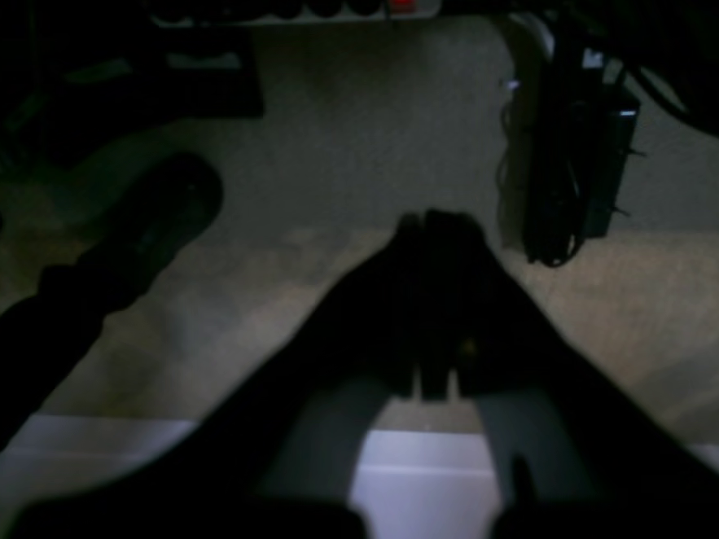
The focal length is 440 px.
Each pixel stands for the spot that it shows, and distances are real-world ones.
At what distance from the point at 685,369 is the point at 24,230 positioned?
4.495ft

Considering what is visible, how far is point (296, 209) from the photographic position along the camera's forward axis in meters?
0.795

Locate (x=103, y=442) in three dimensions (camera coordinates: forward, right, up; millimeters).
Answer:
(1262, -656, -452)

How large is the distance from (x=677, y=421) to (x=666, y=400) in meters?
0.095

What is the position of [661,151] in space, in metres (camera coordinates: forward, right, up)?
(0.615, 0.462, 0.182)

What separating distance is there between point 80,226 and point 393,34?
684 millimetres

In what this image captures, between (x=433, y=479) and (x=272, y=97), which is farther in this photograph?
(x=433, y=479)

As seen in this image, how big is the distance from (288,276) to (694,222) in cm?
74.0

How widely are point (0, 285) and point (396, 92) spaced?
37.07 inches

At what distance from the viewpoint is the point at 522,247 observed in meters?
0.758

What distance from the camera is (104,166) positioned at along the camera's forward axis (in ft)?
2.677

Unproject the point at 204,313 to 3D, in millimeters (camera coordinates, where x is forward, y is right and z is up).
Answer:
(990, -318, -92)

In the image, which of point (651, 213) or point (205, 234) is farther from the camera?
point (205, 234)

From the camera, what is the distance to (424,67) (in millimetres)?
609

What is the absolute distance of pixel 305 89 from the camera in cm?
66.2

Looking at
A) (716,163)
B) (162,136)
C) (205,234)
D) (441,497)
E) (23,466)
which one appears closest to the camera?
(716,163)

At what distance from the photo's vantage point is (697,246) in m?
0.700

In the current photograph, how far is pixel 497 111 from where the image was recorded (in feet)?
2.054

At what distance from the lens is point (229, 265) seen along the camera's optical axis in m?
0.899

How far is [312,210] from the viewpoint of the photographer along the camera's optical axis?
0.791 meters

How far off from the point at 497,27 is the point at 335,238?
43.1 cm

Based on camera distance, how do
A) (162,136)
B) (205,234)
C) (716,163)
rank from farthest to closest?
(205,234) → (162,136) → (716,163)

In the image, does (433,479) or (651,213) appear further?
(433,479)
